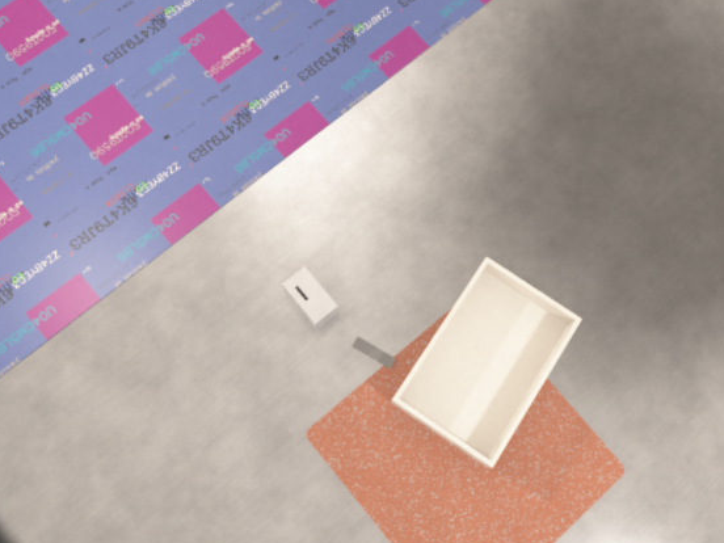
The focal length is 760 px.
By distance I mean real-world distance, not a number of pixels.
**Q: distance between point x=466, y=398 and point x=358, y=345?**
Approximately 17 cm

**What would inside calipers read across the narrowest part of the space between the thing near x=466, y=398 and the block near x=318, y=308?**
Approximately 13 cm

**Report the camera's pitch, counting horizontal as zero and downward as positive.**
Approximately 76°

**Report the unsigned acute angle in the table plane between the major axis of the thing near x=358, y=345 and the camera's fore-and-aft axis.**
Approximately 61°

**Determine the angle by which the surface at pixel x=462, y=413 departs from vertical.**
Approximately 90°

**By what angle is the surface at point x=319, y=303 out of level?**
Approximately 0°

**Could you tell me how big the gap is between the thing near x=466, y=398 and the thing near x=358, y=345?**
Approximately 3 cm

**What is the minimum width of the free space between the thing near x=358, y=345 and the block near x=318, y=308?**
Approximately 4 cm

